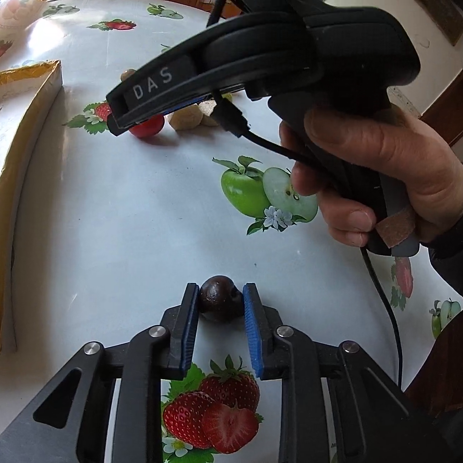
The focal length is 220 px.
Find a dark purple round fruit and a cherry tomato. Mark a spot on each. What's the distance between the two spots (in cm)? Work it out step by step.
Dark purple round fruit: pixel (220, 301), depth ≈ 11.0 cm
Cherry tomato: pixel (152, 126), depth ≈ 16.5 cm
Difference across the image ≈ 13.9 cm
Depth difference = 16.5 − 11.0 = 5.5 cm
Straight-line distance = √(difference across the image² + depth difference²) = √(13.9² + 5.5²) = 14.9 cm
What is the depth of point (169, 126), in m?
0.190
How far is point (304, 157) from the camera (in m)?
0.098
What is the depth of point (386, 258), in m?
0.188
